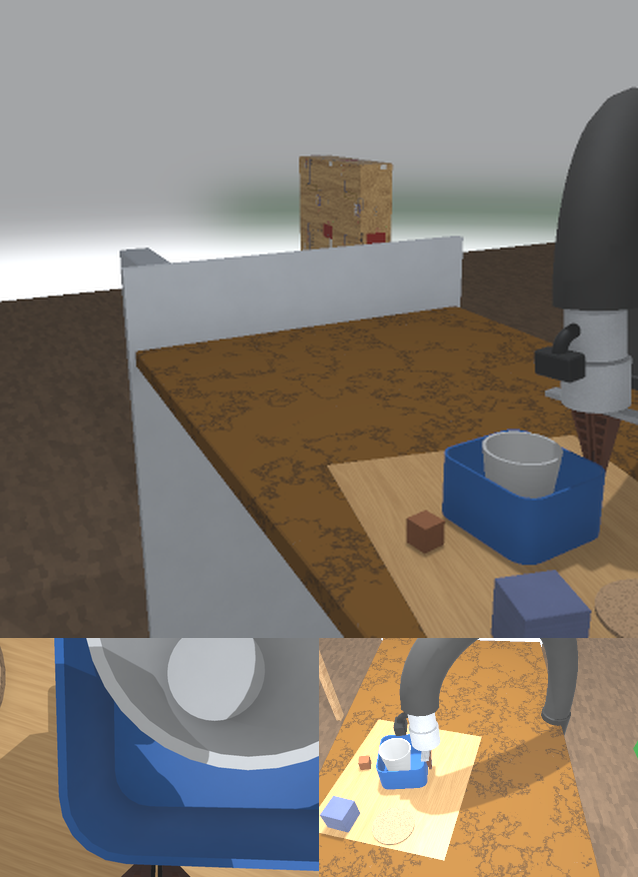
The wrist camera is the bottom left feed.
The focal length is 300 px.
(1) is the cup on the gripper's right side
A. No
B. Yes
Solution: B.
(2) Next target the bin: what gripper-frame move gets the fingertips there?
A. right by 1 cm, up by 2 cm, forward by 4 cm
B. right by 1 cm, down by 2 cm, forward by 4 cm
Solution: A.
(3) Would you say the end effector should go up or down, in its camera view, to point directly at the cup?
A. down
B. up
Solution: B.
